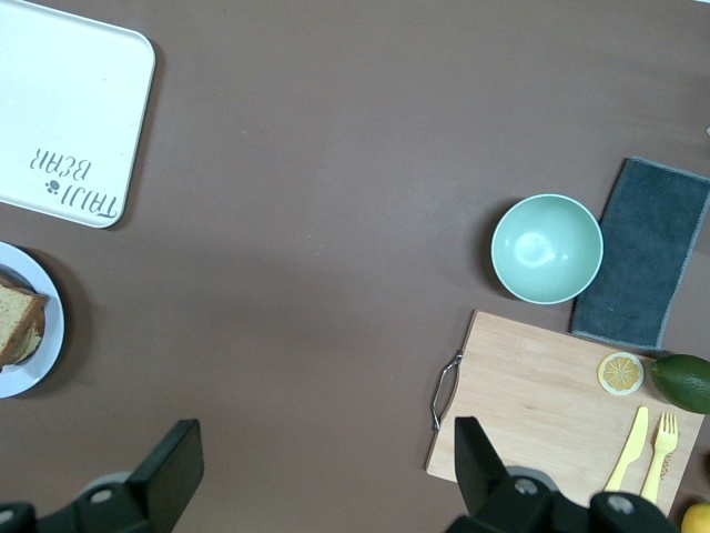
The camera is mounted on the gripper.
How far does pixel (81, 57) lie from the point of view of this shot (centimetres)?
57.6 cm

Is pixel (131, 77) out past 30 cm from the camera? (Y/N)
Y

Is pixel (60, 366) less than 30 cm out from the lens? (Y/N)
N

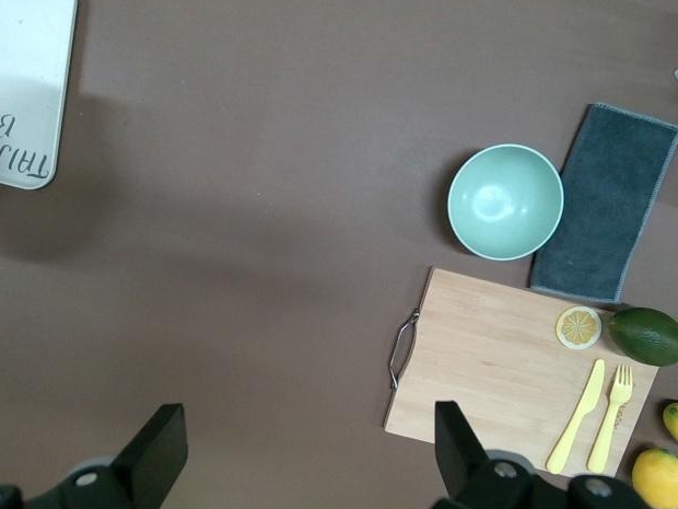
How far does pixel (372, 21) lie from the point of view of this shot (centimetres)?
50.4 cm

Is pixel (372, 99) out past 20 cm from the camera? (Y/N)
Y

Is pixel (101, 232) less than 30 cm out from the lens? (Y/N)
N

